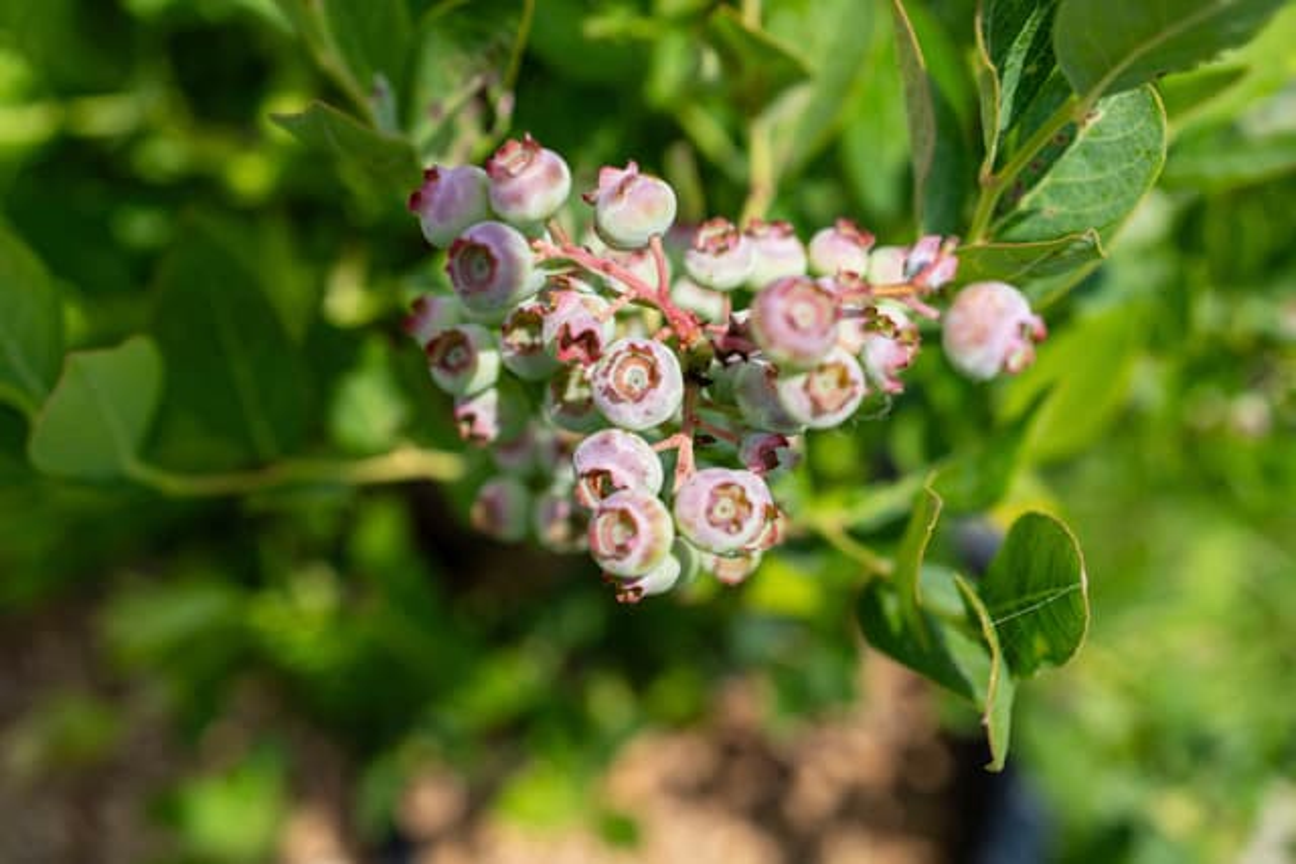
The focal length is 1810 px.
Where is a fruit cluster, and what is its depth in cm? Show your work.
Pixel: (669, 357)
Edge pixels: (426, 351), (1027, 363)
Apparent size = √((1027 − 426)² + (363 − 351)²) = 601 px
Physical size ≈ 6.4 cm
Depth = focal length × physical size / apparent size = 1810 × 6.4 / 601 = 19.3 cm
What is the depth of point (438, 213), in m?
0.195
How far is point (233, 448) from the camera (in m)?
0.275
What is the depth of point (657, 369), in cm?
18.6
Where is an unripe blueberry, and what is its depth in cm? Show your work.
Pixel: (721, 508)
Edge pixels: (675, 516), (772, 498)
Apparent size = √((772 − 675)² + (516 − 498)²) = 99 px
Physical size ≈ 1.0 cm
Depth = focal length × physical size / apparent size = 1810 × 1.0 / 99 = 18.3 cm
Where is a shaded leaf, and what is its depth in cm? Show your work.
Pixel: (1037, 595)
Edge pixels: (1031, 674), (1037, 514)
Apparent size = √((1037 − 1031)² + (674 − 514)²) = 160 px
Physical size ≈ 1.8 cm
Depth = focal length × physical size / apparent size = 1810 × 1.8 / 160 = 20.4 cm
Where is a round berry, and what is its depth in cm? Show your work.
Pixel: (991, 330)
Edge pixels: (950, 363), (1027, 302)
Apparent size = √((1027 − 950)² + (363 − 302)²) = 98 px
Physical size ≈ 1.1 cm
Depth = focal length × physical size / apparent size = 1810 × 1.1 / 98 = 20.3 cm
